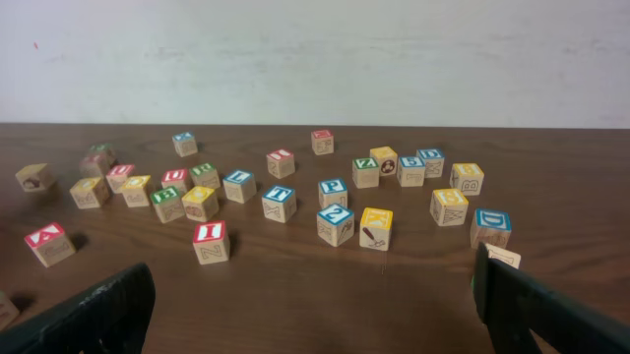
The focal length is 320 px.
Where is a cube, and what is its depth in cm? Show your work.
Position in the image: (49, 242)
Edge pixels: (41, 229), (60, 260)
Apparent size = sqrt((60 - 41)**2 + (260 - 229)**2) = 36 px
Actual size ~ 3.9 cm
Depth = focal length * actual size / apparent size = 320 * 3.9 / 36 = 34.7 cm
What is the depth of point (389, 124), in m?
0.607
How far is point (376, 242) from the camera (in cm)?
33.2
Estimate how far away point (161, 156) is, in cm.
54.9
